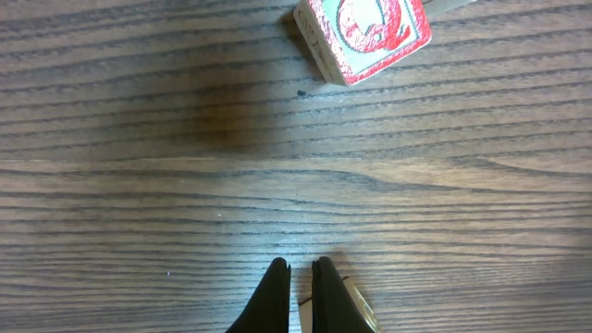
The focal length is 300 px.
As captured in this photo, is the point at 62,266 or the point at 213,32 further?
the point at 62,266

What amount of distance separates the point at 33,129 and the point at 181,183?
57 millimetres

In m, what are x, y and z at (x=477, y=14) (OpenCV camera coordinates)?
(0.071, -0.060, 0.117)

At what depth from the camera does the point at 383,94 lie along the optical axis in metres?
0.12

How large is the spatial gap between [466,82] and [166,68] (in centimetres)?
12.1

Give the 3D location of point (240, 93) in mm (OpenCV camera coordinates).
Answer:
(-22, -28, 117)

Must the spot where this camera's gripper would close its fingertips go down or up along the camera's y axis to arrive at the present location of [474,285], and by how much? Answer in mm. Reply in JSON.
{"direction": "down", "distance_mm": 30}

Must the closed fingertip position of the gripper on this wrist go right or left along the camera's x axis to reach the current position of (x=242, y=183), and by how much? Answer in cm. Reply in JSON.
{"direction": "left", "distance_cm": 2.2}

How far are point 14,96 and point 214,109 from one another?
0.07m

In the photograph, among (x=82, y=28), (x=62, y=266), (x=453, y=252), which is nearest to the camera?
(x=82, y=28)

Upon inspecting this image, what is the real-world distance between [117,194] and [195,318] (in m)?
0.07

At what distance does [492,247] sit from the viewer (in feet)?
0.51

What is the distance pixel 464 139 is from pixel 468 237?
5.2cm

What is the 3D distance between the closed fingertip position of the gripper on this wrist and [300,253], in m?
0.05

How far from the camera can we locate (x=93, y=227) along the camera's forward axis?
4.98 inches

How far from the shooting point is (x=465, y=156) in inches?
5.37

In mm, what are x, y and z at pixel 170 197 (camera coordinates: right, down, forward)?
(-53, 13, 126)

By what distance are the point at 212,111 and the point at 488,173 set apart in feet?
0.42

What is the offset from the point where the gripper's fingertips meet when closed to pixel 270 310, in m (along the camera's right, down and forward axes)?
(-0.005, -0.003, -0.032)

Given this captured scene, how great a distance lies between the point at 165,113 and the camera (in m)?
0.12

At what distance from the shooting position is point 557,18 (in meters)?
0.12

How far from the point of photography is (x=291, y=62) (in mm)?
115

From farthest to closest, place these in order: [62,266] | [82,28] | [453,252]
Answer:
1. [453,252]
2. [62,266]
3. [82,28]

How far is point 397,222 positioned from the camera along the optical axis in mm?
143

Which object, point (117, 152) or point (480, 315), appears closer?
point (117, 152)

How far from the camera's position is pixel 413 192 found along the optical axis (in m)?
0.14
